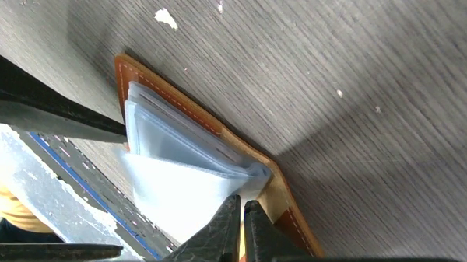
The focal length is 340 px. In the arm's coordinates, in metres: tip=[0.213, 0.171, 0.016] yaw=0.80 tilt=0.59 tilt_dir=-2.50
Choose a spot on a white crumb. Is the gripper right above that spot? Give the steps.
White crumb: at (163, 18)
Where the gripper would land: (254, 189)
Error right in the image ≈ -0.039 m
Error up in the image ≈ 0.070 m
Image right, in the arm's axes = (cos(yaw), sin(yaw)) = (cos(0.80), sin(0.80)) = (0.697, 0.717)
Image up, in the arm's axes = (-sin(yaw), cos(yaw)) = (-0.717, 0.697)
Move = error right × image right + error up × image up = -0.039 × (0.697, 0.717) + 0.070 × (-0.717, 0.697) = (-0.077, 0.021) m
Goal = tip + move = (0.213, 0.171) + (-0.077, 0.021) = (0.136, 0.192) m
Distance to move = √((-0.077)² + 0.021²) = 0.080 m
Lined up (within 0.02 m)? 0.080 ≥ 0.02, so no
